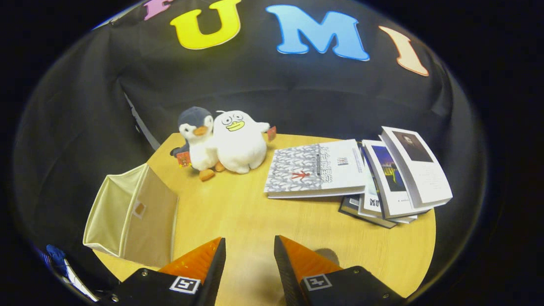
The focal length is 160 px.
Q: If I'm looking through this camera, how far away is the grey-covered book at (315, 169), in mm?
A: 365 mm.
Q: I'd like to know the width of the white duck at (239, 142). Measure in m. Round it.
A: 0.15 m.
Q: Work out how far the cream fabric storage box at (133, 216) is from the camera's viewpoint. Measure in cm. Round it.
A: 26 cm.
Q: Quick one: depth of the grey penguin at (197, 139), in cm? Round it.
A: 43 cm.
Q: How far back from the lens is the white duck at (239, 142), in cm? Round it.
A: 42 cm.
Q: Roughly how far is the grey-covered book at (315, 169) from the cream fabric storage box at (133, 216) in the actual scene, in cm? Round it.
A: 43 cm.
